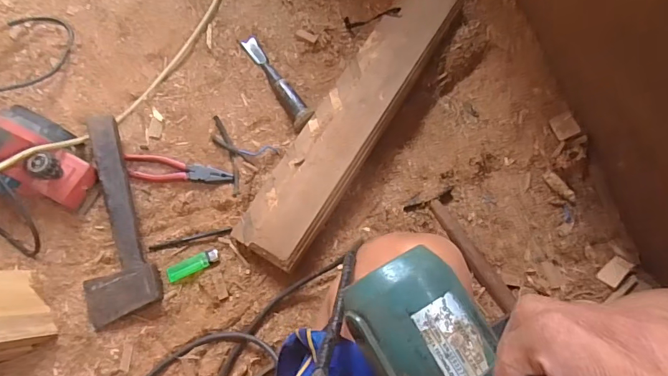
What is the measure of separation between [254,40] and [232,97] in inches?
5.21

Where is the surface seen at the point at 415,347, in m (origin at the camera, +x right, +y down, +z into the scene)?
(0.052, 0.102, 0.276)

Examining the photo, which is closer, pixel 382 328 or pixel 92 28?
pixel 382 328

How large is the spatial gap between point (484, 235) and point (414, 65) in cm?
32.1

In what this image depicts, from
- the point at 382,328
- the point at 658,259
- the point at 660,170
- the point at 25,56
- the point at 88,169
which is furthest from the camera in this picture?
the point at 25,56

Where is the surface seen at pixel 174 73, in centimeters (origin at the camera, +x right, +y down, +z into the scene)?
(-30.5, -21.9, 82.4)

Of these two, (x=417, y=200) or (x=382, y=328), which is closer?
(x=382, y=328)

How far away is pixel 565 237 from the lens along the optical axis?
28.06 inches

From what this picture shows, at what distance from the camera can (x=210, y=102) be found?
2.615 feet

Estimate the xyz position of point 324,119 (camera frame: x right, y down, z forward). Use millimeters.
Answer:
(-16, -119, 744)

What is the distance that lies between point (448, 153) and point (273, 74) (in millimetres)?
355

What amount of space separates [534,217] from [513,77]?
0.864ft

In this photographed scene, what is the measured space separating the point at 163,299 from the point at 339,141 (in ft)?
1.236

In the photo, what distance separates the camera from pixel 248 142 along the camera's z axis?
77.7cm

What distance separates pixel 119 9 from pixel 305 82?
41.8cm

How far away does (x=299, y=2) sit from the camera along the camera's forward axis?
0.894m

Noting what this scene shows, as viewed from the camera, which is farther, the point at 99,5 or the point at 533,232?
the point at 99,5

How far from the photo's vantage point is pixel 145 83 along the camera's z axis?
82.1 centimetres

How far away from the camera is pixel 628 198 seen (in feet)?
2.212

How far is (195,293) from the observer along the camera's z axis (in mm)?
685

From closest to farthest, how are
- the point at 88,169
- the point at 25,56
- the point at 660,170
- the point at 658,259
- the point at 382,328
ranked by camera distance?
the point at 382,328 → the point at 660,170 → the point at 658,259 → the point at 88,169 → the point at 25,56

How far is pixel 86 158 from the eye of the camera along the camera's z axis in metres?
0.765

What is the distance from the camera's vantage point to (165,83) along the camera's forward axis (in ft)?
2.668
